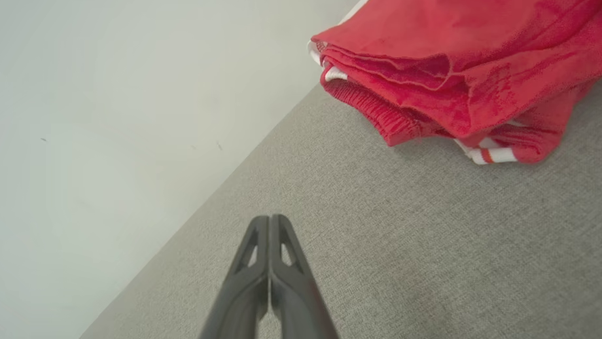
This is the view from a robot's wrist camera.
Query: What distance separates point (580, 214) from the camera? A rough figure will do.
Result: 150 mm.
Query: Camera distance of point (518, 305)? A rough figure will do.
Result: 143 mm.
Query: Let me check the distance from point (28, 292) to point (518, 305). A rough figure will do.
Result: 900 mm.
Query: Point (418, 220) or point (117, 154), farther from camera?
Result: Point (117, 154).
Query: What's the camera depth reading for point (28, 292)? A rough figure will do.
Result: 645 mm.
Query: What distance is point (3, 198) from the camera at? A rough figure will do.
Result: 566 mm.
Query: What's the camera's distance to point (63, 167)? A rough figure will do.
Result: 569 mm.
